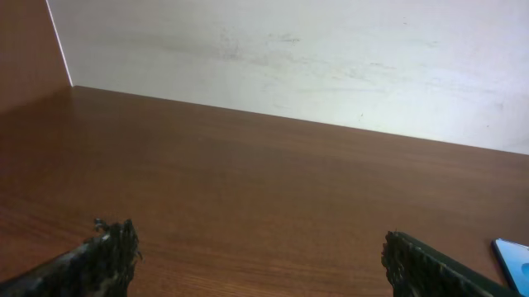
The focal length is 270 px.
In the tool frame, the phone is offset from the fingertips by 0.303 m right, 0.185 m down and 0.168 m forward.
